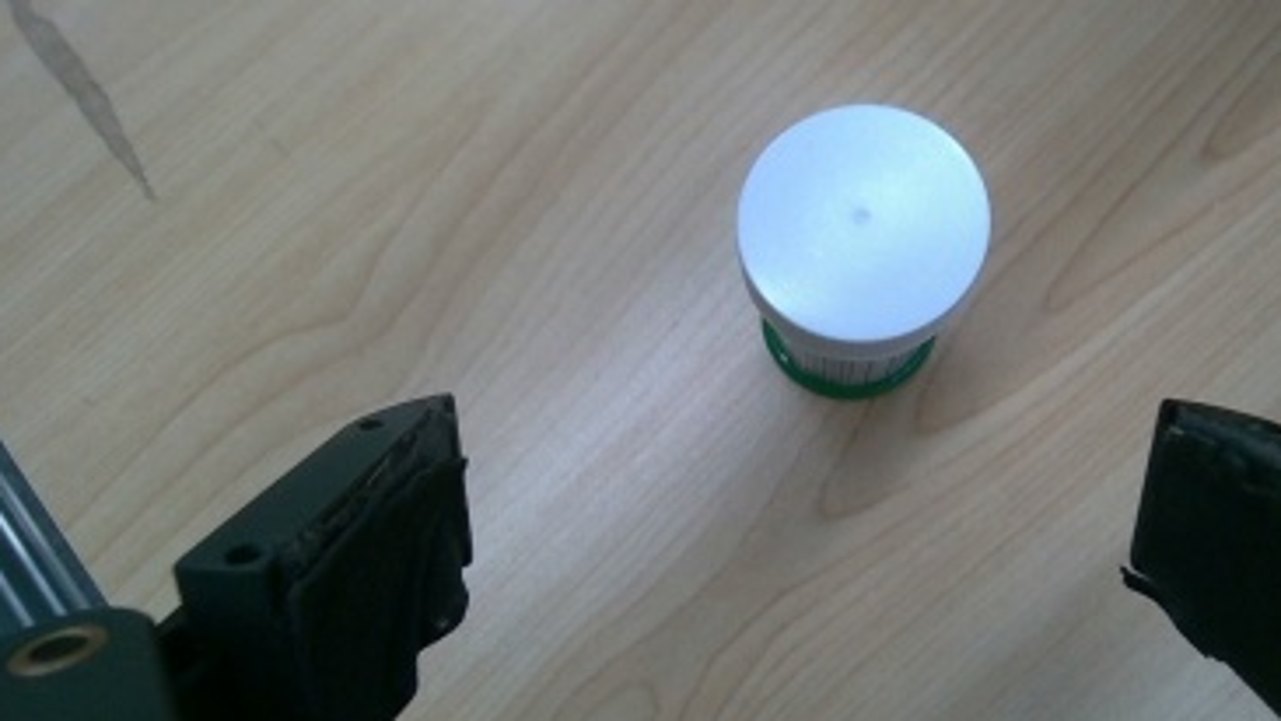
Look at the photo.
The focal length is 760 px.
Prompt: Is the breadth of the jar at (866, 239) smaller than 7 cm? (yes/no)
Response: yes

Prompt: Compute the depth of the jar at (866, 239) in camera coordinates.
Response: 11.9 cm

